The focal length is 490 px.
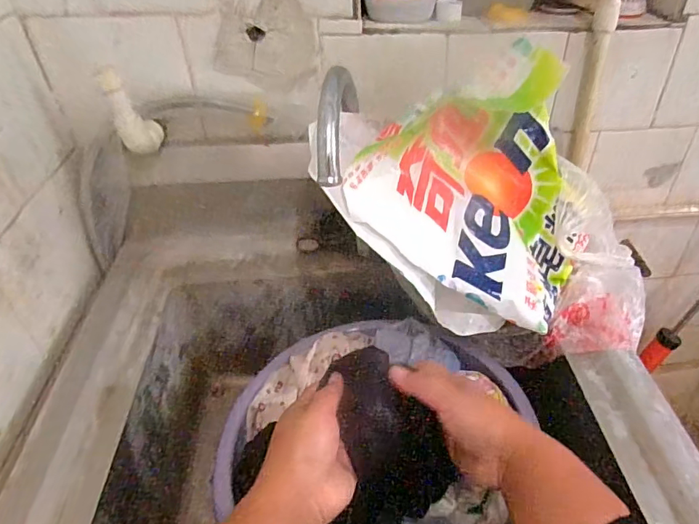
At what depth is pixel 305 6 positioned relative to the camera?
55.2cm

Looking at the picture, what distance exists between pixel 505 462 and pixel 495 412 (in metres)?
0.04

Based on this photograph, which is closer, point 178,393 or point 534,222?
point 534,222

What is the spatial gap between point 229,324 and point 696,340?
0.97 meters

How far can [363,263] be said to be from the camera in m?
0.65

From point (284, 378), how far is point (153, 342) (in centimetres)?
14.9

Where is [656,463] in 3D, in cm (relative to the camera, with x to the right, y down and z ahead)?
(27.4, 18.0, 40.5)

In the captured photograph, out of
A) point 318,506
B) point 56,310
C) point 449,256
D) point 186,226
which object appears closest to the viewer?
point 318,506

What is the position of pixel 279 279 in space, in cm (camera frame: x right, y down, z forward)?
(-8.7, 2.3, 65.0)

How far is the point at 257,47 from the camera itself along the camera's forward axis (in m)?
0.58

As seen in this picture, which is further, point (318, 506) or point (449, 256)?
point (449, 256)

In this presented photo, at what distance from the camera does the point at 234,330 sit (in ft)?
2.28

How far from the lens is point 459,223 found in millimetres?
536

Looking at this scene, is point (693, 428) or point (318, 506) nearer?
point (318, 506)

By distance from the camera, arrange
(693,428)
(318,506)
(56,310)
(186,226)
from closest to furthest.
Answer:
(318,506)
(56,310)
(186,226)
(693,428)

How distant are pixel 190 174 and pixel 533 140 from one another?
43.2 cm

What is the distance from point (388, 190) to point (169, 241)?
31.8 centimetres

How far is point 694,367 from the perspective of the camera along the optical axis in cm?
100.7

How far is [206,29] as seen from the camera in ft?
1.88

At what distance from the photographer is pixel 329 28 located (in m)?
0.56

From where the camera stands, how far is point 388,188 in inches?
20.22

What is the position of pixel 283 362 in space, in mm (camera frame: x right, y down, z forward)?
(-76, 121, 607)

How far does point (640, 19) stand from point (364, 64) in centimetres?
35.8
